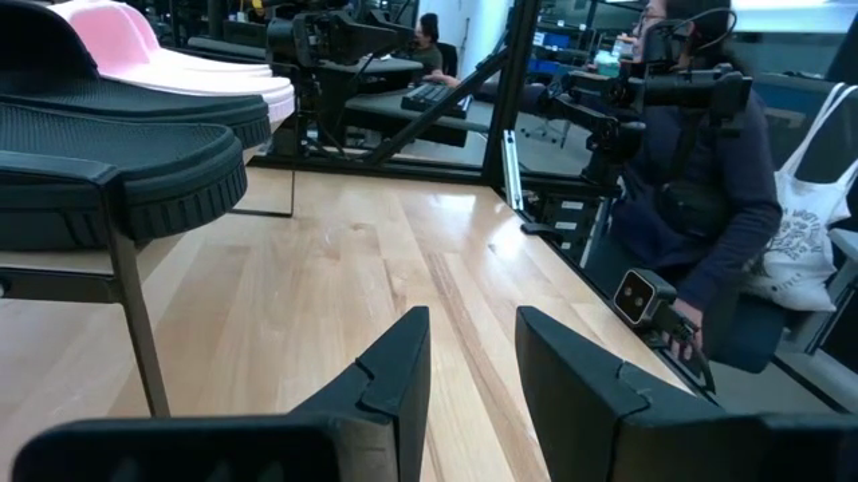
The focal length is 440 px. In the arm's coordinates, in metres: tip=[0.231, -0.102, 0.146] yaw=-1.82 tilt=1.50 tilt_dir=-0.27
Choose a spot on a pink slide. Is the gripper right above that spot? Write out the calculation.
Pink slide: pixel (114, 42)
Where the gripper would land: below the image
Error right in the image ≈ -0.254 m
Error up in the image ≈ 0.258 m
Image right, in the arm's axes = (cos(yaw), sin(yaw)) = (cos(-1.82), sin(-1.82)) = (-0.247, -0.969)
Image up, in the arm's axes = (-sin(yaw), cos(yaw)) = (0.969, -0.247)
Move = error right · image right + error up · image up = -0.254 · (-0.247, -0.969) + 0.258 · (0.969, -0.247) = (0.313, 0.182) m
Target = tip + move = (0.231, -0.102) + (0.313, 0.182) = (0.544, 0.080) m
Length of the move = √(0.313² + 0.182²) = 0.362 m
Lined up (within 0.02 m)? 0.362 ≥ 0.02, so no
